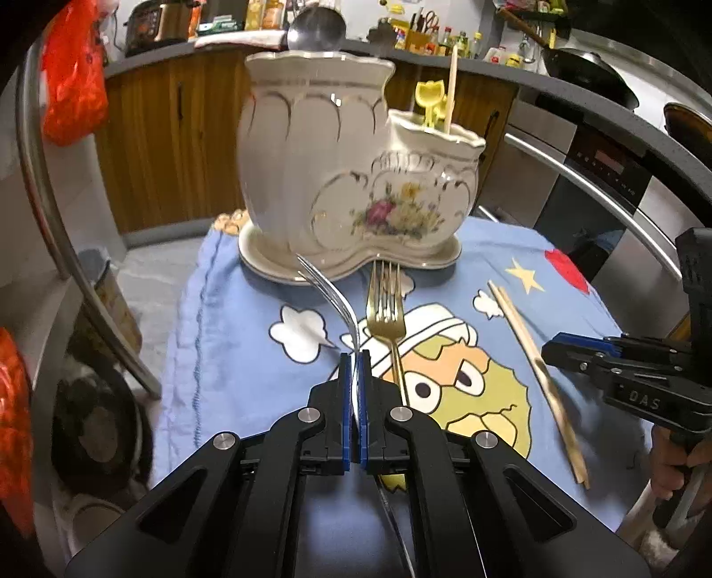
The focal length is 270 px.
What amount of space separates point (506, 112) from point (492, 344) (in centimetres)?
65.0

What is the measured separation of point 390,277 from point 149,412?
56.3 centimetres

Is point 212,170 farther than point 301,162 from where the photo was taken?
Yes

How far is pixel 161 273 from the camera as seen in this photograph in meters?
0.835

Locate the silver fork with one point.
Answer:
(332,300)

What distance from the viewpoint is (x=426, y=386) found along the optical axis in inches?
6.11

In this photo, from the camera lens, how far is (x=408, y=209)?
169 millimetres

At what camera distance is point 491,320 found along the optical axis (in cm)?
20.3

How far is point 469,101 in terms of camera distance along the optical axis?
0.603 m

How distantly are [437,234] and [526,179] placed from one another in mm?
524

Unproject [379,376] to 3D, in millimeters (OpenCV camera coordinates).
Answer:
(13, 49, 155)

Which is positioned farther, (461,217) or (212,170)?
(212,170)

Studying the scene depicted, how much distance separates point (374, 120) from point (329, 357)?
13.5cm

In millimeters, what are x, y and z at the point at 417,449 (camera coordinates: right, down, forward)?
(15, 40, 61)

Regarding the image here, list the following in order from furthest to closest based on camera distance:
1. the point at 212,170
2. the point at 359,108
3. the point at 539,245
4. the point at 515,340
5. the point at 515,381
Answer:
the point at 212,170 > the point at 539,245 > the point at 515,340 > the point at 515,381 > the point at 359,108

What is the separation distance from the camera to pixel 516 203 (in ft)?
1.847

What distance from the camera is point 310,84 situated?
9.7 centimetres

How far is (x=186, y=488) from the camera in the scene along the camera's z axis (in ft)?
0.140
